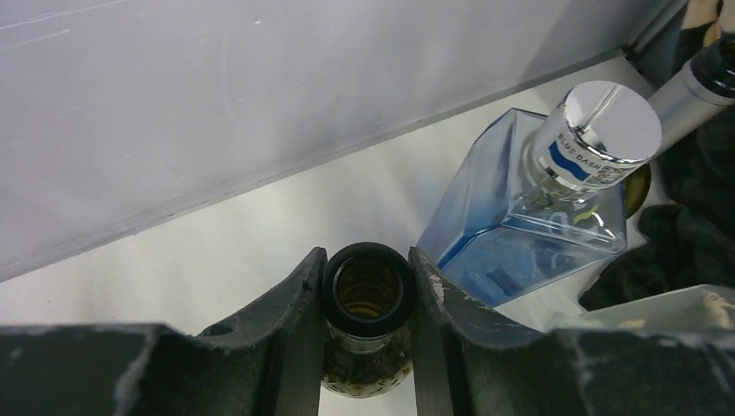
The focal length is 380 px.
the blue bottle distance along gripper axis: 9 millimeters
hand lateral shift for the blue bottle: right 63 millimeters
